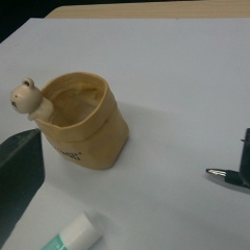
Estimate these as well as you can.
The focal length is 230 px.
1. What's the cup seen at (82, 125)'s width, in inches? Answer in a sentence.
The cup seen at (82, 125) measures 2.8 inches across.
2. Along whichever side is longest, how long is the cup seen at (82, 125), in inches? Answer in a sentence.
Tip to tip, the cup seen at (82, 125) measures about 4.0 inches.
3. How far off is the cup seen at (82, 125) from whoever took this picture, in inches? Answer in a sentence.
Along the camera's viewing axis, the cup seen at (82, 125) is 7.1 inches out.
